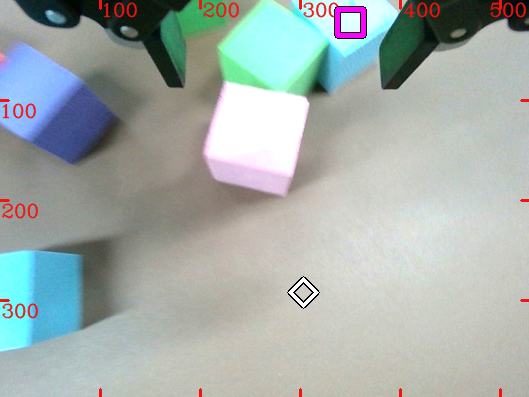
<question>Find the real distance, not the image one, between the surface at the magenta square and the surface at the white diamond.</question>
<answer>21.9 centimetres</answer>
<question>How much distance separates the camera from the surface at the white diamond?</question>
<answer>27.2 centimetres</answer>
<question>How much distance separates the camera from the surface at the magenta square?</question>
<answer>25.9 centimetres</answer>
